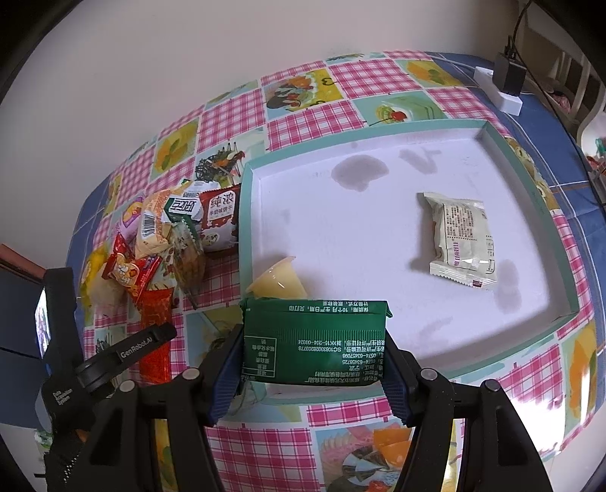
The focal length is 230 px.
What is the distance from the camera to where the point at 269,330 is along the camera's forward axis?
99 millimetres

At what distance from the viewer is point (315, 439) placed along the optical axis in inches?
6.03

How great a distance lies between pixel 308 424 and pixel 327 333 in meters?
0.12

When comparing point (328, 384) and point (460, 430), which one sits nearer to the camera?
point (328, 384)

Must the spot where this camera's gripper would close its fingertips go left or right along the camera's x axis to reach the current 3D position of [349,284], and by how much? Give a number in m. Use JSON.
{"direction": "right", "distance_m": 0.034}

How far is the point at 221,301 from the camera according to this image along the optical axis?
21.7 centimetres

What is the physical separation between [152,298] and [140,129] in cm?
43.3

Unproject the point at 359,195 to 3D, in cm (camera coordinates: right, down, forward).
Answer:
(5.0, -6.8, 21.0)

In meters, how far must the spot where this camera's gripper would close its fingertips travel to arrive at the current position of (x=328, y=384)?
0.04

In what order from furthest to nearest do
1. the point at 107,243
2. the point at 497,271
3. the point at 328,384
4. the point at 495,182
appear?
the point at 107,243
the point at 495,182
the point at 497,271
the point at 328,384

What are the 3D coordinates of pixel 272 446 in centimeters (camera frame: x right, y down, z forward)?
(-3.0, 15.8, 15.8)

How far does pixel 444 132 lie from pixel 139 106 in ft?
1.86

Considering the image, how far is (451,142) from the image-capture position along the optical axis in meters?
0.20

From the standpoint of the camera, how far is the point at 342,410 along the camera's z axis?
158 millimetres

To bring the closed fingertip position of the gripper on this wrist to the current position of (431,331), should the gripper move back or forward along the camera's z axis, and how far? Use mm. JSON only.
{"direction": "forward", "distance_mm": 28}

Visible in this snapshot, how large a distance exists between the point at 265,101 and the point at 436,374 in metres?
0.41

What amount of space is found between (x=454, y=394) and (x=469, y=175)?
21.9 centimetres

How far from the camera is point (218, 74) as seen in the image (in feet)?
1.03

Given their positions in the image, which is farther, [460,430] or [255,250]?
[255,250]

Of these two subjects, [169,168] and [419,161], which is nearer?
[419,161]

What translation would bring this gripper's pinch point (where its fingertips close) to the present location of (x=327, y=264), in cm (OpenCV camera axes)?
(1.6, -3.8, 6.8)

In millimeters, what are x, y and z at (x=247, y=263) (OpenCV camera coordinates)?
(-50, -3, 194)

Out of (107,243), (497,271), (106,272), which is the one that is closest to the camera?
(497,271)

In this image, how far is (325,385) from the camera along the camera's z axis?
3.53 inches

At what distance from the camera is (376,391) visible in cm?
13.8

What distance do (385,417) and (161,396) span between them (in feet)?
0.52

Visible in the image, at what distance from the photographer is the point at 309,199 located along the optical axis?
0.22m
